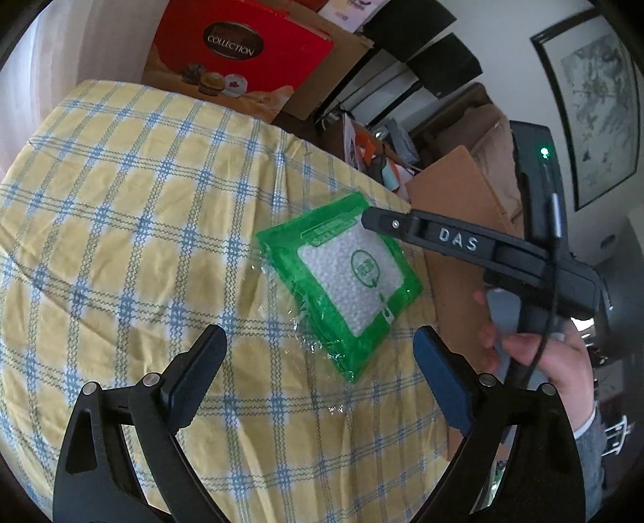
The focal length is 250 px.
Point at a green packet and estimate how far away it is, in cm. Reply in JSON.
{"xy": [352, 280], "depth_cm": 17.9}
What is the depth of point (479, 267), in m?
0.229
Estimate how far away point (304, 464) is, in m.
0.111
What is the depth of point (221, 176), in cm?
15.8
